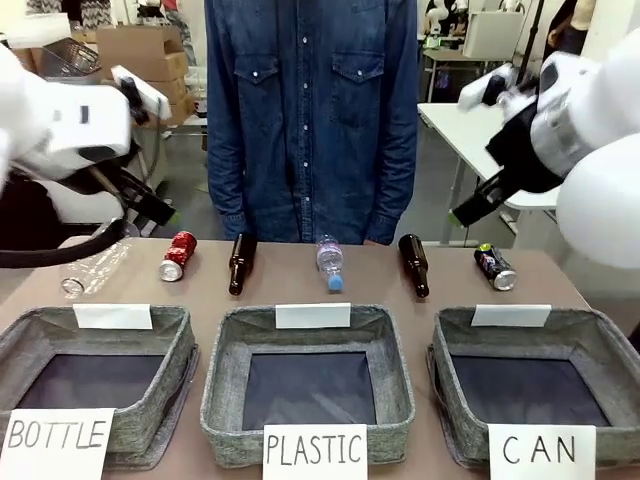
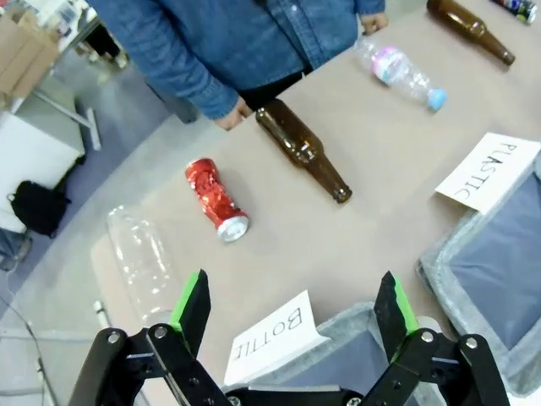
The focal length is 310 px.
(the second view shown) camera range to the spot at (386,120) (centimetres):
43.6
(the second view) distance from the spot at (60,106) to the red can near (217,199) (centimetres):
257.6
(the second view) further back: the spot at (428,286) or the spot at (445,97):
spot at (445,97)
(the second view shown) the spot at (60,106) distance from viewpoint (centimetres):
212.7
